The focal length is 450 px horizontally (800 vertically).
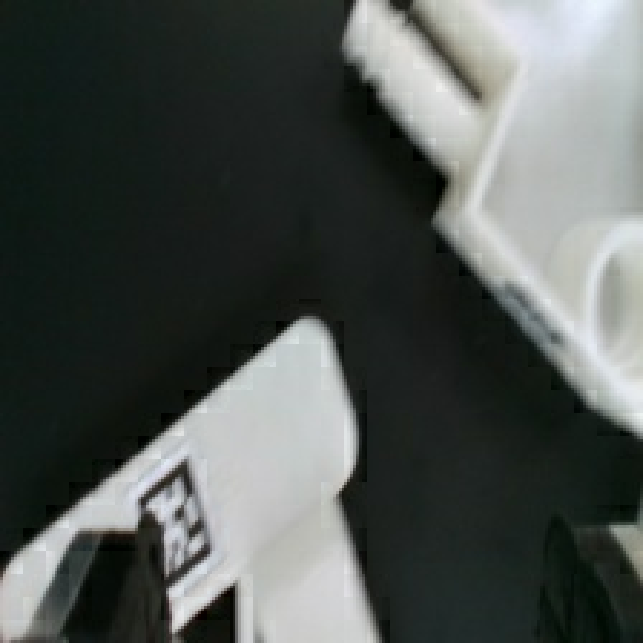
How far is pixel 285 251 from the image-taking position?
0.17 meters

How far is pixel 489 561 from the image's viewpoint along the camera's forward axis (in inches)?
6.80

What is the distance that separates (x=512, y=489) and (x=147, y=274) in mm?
142

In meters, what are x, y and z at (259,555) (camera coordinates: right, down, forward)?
(-0.022, 0.045, 0.151)

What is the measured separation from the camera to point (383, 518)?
17.1 centimetres

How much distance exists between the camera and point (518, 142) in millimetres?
164

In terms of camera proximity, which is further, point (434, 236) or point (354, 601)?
point (434, 236)

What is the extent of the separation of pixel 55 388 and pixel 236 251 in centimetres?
7.1

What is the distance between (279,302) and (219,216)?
2.8 centimetres

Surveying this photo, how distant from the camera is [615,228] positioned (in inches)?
5.52

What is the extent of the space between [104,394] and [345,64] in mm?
110

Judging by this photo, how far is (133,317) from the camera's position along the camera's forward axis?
0.16m

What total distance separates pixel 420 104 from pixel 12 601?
165 millimetres

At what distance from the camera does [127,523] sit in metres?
0.15

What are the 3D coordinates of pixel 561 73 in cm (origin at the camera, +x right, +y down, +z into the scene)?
(8.4, -4.9, 16.3)

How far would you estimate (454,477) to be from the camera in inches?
6.73

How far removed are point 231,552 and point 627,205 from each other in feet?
0.52

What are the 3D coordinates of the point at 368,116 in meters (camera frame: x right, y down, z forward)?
(0.015, -0.041, 0.164)

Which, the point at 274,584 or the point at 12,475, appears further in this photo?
the point at 12,475

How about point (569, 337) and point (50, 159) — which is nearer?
point (569, 337)

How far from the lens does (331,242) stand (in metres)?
0.17
